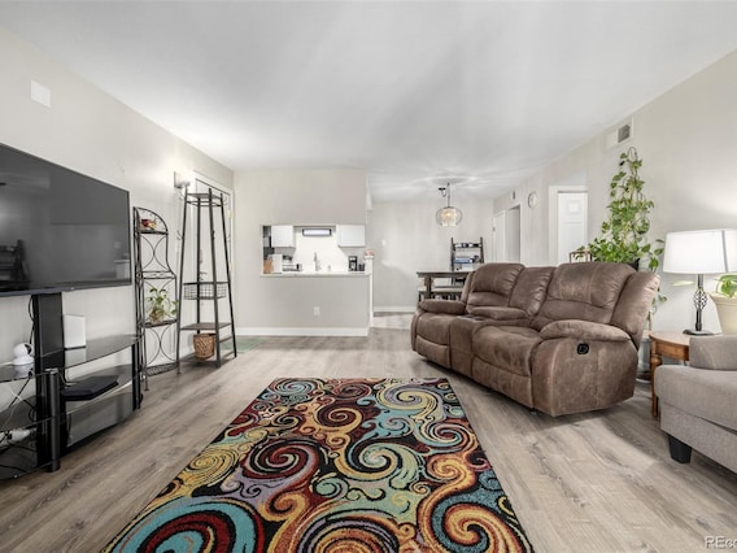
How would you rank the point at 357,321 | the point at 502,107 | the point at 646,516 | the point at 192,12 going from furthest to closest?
the point at 357,321
the point at 502,107
the point at 192,12
the point at 646,516

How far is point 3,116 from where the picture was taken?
207 cm

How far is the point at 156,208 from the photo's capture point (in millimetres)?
3435

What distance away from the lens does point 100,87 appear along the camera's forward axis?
2.74 m

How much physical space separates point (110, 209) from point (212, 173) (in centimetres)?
223

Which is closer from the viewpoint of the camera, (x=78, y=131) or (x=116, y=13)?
(x=116, y=13)

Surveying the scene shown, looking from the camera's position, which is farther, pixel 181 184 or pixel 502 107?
pixel 181 184

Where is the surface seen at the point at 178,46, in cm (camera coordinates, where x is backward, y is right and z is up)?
(-225, -123, 149)

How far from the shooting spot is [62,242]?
2.06 meters

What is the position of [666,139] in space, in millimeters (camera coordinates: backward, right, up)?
(-2918, 2567, 1179)

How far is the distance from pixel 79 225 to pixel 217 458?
1673 millimetres

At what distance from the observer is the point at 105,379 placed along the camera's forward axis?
83.7 inches

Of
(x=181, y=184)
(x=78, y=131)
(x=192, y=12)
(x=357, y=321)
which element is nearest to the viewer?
(x=192, y=12)

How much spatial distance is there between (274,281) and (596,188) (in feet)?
14.3

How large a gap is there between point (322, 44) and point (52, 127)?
192 centimetres

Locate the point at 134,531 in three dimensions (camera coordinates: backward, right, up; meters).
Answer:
(-1.34, -0.90, -0.98)

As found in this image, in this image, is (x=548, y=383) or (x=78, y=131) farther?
(x=78, y=131)

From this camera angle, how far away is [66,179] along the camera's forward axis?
2.09m

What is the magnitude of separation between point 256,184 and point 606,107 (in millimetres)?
4390

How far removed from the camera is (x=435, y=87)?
2.77 metres

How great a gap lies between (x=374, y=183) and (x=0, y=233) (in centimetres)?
494

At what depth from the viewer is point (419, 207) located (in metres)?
7.75

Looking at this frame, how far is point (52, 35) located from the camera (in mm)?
2145
